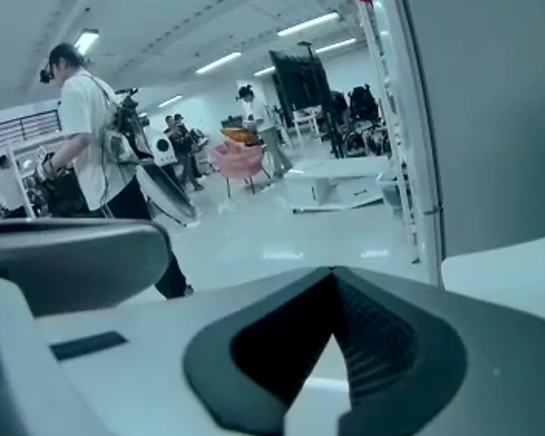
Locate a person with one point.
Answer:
(99,155)

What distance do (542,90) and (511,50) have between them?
0.432 ft

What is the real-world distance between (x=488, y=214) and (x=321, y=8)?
416.2 cm

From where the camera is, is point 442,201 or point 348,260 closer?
point 442,201

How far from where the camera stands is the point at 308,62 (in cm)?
238.7

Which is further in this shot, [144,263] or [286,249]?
[286,249]

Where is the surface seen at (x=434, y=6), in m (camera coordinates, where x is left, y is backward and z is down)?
(-0.327, -0.280, -0.441)

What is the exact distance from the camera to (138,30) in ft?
8.701

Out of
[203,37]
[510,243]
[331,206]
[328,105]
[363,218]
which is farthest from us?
[203,37]

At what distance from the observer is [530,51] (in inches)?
8.68

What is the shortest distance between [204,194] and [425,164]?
13.038 feet

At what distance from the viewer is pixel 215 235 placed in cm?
259.3

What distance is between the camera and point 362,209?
6.539 ft

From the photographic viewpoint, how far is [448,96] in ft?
1.221

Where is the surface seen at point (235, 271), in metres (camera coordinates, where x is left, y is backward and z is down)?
(0.290, -1.905, 0.413)

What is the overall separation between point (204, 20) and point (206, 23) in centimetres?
9.3

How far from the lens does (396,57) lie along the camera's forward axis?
1.313 feet

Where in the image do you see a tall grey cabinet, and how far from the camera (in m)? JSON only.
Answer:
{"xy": [494, 61], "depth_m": 0.278}

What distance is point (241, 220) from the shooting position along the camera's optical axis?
2.741 metres
